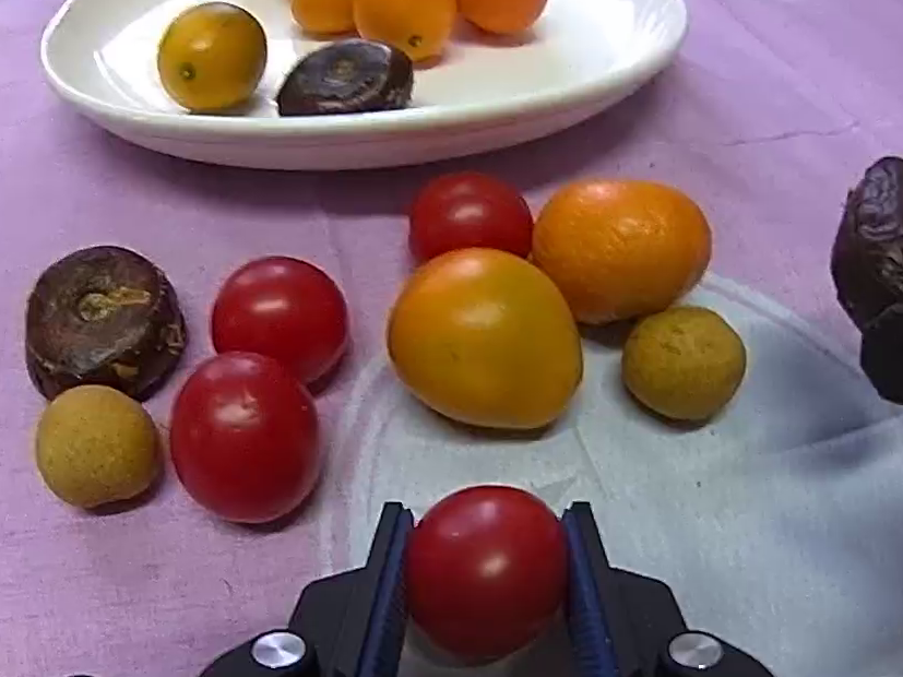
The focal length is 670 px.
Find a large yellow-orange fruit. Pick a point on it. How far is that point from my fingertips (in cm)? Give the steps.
Where the fingertips would meet: at (482, 535), depth ≈ 13.1 cm
Large yellow-orange fruit: at (486, 339), depth ≈ 12.9 cm
Forward = object depth − fingertip depth = 12.9 − 13.1 = -0.2 cm
Right of the fingertips ≈ 0.1 cm
Down from the fingertips ≈ -3.9 cm
Total distance = √(forward² + right² + down²) = √((-0.2)² + 0.1² + (-3.9)²) = 3.9 cm
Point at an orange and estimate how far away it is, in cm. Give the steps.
Position in the image: (622, 248)
Edge pixels: (531, 253), (712, 253)
Size in pixels = 712 − 531 = 181 px
True size ≈ 4.3 cm
Depth = focal length × true size / size in pixels = 670 × 4.3 / 181 = 15.9 cm
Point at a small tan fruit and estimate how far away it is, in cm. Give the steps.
Position in the image: (682, 363)
Edge pixels: (629, 330), (734, 393)
Size in pixels = √((734 − 629)² + (393 − 330)²) = 122 px
True size ≈ 2.8 cm
Depth = focal length × true size / size in pixels = 670 × 2.8 / 122 = 15.4 cm
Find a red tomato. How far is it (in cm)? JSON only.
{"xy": [486, 572], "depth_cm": 10.2}
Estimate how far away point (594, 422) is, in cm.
15.2
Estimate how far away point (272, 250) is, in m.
0.17
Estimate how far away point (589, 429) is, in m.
0.15
